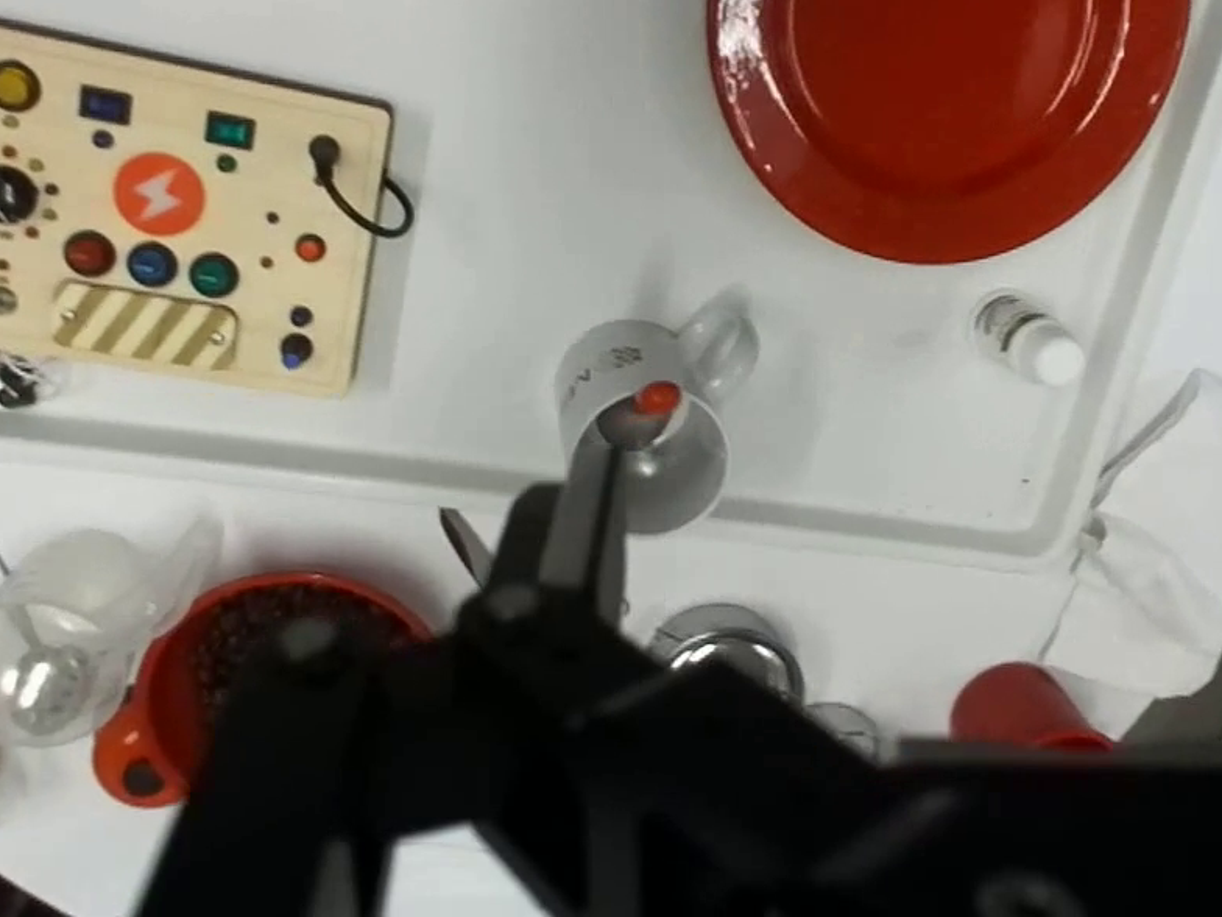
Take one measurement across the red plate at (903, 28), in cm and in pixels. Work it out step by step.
True size ≈ 25.5 cm
Edges: (709, 28), (1185, 28)
Size in pixels = 1185 - 709 = 476 px
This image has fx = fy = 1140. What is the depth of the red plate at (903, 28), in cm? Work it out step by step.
Distance from the camera = focal length · true size / size in pixels = 1140 · 25.5 / 476 = 61.1 cm
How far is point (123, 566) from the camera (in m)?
0.587
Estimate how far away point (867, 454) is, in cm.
67.9
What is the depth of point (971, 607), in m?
0.733
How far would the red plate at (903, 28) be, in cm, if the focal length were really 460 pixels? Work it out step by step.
Distance from the camera = focal length · true size / size in pixels = 460 · 25.5 / 476 = 24.6 cm
